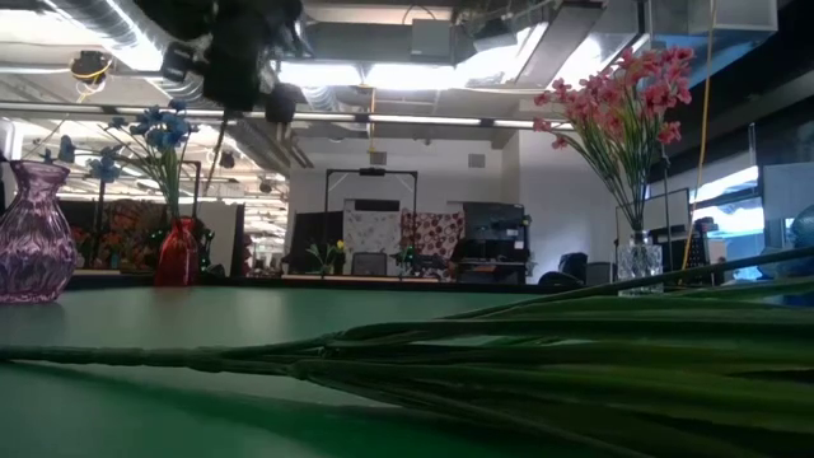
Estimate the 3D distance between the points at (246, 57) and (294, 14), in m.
0.107
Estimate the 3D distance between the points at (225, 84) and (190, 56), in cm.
7.4
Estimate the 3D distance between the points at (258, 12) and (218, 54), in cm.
8.1
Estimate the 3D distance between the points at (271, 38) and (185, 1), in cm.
11.4
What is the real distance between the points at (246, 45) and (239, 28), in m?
0.027
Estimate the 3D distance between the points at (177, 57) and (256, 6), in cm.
14.7
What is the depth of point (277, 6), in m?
0.531
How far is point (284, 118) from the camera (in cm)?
63.1
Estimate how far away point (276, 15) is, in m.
0.532
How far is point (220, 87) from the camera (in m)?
0.580
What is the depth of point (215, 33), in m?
0.495
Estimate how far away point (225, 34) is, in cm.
49.3
